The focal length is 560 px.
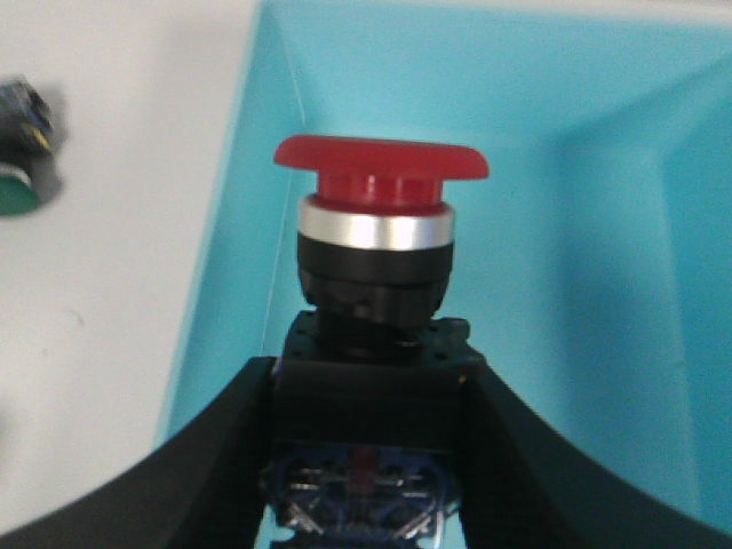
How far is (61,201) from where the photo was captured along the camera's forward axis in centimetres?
33.6

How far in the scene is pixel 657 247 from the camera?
0.322m

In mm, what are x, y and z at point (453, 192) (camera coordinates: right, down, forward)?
(55, -41, 338)

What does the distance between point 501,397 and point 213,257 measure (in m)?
0.156

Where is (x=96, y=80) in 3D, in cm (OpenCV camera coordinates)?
(-17.2, -11.7, 36.7)

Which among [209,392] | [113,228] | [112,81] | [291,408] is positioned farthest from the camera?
[112,81]

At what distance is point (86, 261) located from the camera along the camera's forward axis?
32.4 cm

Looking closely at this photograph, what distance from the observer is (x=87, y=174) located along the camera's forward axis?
0.343 meters

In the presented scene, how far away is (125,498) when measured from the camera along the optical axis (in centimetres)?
6.6

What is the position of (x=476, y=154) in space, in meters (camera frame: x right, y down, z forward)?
(0.020, -0.019, 0.101)

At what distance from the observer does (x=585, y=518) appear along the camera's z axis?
0.204 feet

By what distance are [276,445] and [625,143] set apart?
31.0 cm

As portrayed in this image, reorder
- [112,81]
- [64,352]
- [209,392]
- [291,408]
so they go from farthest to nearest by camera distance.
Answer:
1. [112,81]
2. [64,352]
3. [209,392]
4. [291,408]

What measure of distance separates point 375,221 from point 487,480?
0.046 metres

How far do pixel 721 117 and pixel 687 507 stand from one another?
0.192 m

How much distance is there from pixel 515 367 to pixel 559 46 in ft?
0.539

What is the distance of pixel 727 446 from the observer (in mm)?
253

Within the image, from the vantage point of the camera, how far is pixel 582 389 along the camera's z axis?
0.300 meters

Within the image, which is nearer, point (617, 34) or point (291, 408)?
point (291, 408)

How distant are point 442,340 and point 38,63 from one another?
0.372m

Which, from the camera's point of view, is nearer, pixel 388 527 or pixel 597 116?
pixel 388 527

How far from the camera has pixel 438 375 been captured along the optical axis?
104mm

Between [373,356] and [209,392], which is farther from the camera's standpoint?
[209,392]
